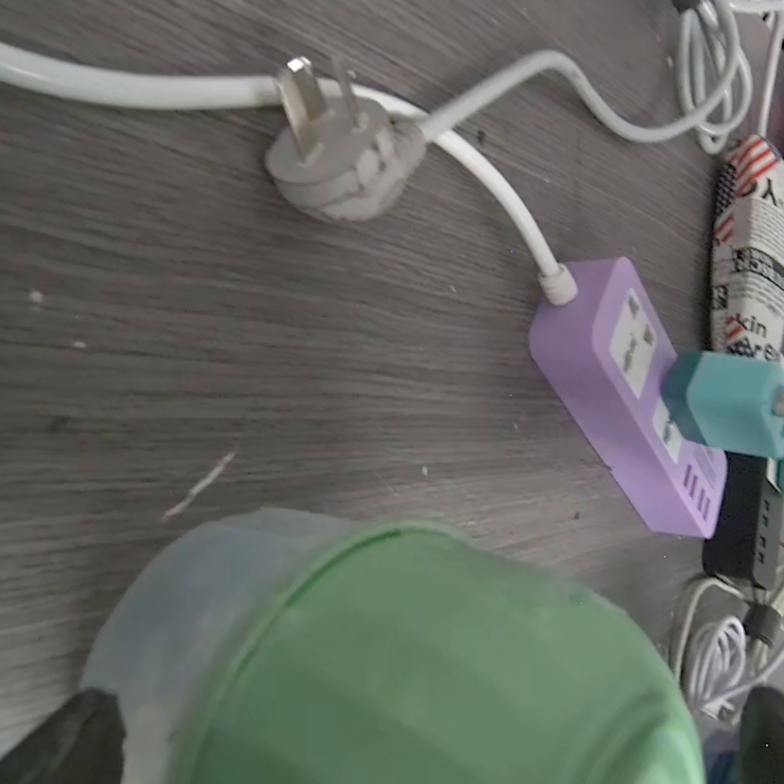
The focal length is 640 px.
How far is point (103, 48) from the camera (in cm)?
14.6
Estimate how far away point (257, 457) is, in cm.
17.4
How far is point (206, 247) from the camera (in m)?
0.164
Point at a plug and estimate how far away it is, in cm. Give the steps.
Location: (344, 158)
Endpoints: (287, 198), (369, 99)
Size in pixels = √((369 - 287)² + (198 - 99)²) = 129 px
Real size ≈ 3.4 cm
Distance from the camera = focal length · real size / size in pixels = 640 · 3.4 / 129 = 16.9 cm
